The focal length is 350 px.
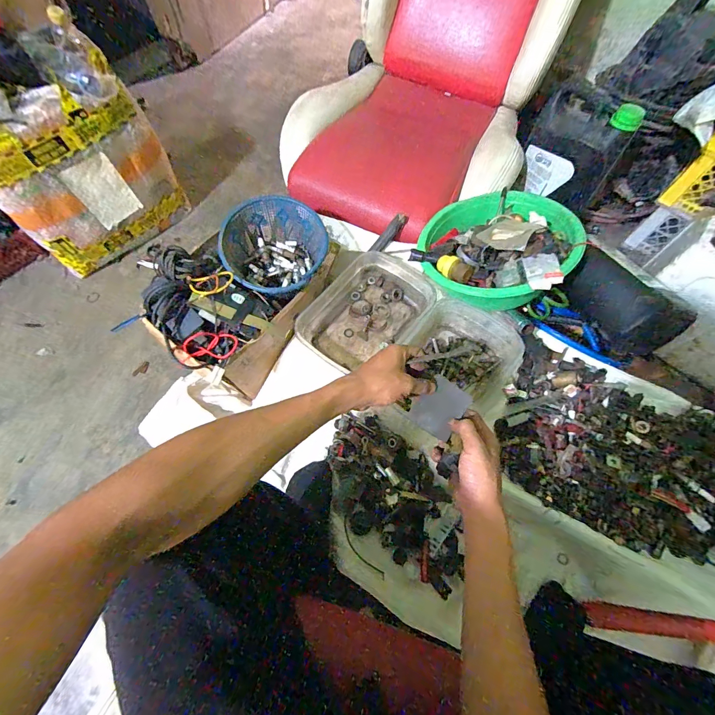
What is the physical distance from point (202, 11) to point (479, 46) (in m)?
0.96

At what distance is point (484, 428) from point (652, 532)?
365 mm

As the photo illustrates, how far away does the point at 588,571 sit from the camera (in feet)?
2.09

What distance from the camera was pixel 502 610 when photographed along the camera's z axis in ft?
1.16

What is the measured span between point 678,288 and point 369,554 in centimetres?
75.5

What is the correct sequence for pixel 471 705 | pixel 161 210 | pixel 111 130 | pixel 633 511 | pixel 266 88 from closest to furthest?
pixel 471 705 < pixel 633 511 < pixel 111 130 < pixel 161 210 < pixel 266 88

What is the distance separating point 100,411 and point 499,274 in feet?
2.79

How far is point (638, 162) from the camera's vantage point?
0.82 m

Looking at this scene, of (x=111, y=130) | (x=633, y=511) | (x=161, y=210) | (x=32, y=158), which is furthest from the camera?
(x=161, y=210)

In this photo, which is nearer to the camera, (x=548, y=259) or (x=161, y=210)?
(x=548, y=259)

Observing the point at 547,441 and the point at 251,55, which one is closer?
the point at 547,441

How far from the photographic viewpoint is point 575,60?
0.95 meters

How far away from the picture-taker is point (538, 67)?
77.1cm

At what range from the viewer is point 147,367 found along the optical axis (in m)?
0.80

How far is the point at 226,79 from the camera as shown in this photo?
4.016 feet

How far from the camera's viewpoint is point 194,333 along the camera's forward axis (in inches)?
23.14

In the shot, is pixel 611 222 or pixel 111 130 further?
pixel 611 222

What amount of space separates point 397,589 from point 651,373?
70.4 centimetres

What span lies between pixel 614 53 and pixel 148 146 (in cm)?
118.0

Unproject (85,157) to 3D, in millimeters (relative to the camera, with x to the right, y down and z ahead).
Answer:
(-536, -396, 696)

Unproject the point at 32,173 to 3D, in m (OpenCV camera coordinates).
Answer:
(-0.599, -0.338, 0.649)

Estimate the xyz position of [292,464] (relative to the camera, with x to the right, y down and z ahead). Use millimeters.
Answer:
(-131, 215, 709)

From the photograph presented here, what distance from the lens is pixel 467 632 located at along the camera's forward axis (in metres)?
0.36
